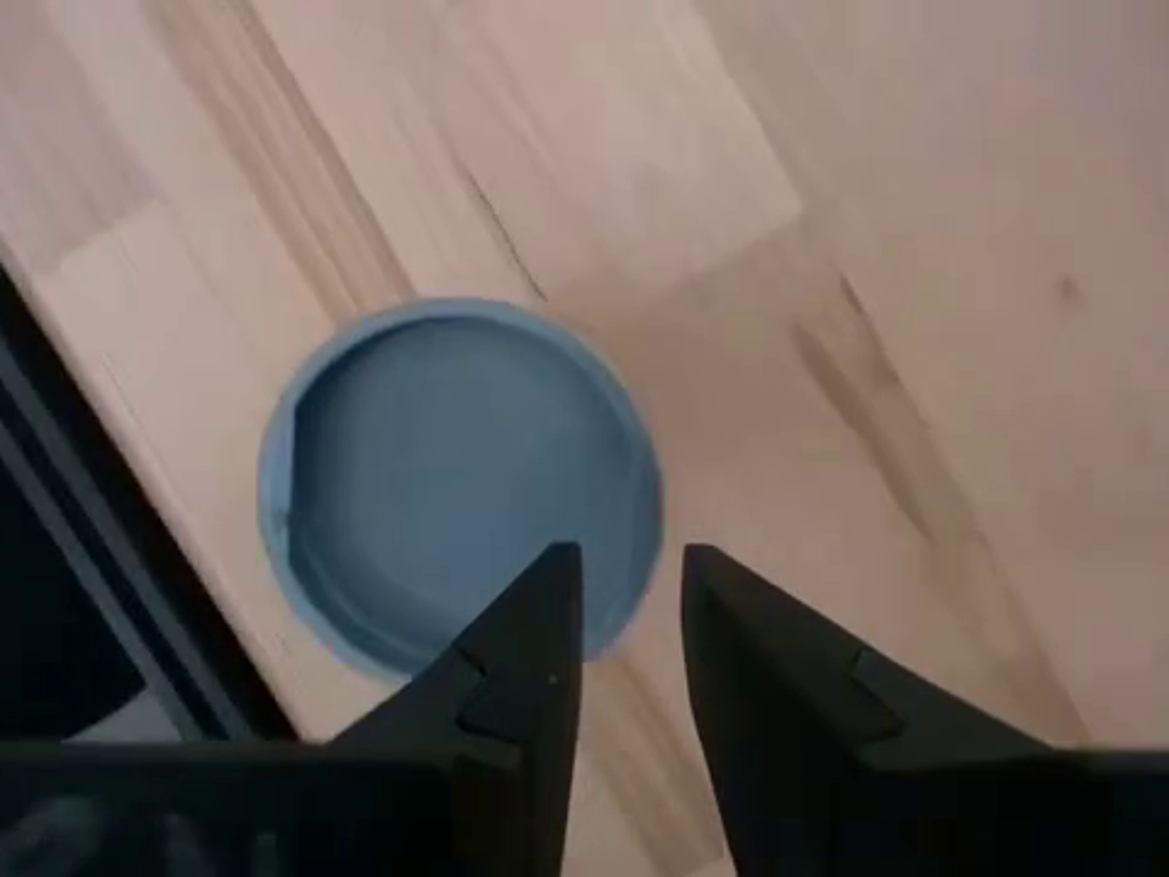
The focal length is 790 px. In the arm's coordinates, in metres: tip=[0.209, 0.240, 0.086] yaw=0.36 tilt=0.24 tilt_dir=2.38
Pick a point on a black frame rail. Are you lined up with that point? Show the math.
Black frame rail: pixel (49, 449)
Going straight down, the gripper lands at: (644, 536)
Error right in the picture: about -0.164 m
Error up in the picture: about 0.000 m
Picture right, in the arm's axes = (cos(yaw), sin(yaw)) = (cos(0.36), sin(0.36)) = (0.936, 0.352)
Picture up, in the arm's axes = (-sin(yaw), cos(yaw)) = (-0.352, 0.936)
Move = error right * picture right + error up * picture up = -0.164 * (0.936, 0.352) + 0.000 * (-0.352, 0.936) = (-0.154, -0.058) m
Goal = tip + move = (0.209, 0.240) + (-0.154, -0.058) = (0.055, 0.182) m
Distance to move = sqrt((-0.154)^2 + (-0.058)^2) = 0.165 m
Lined up (within 0.02 m)? 0.165 >= 0.02, so no
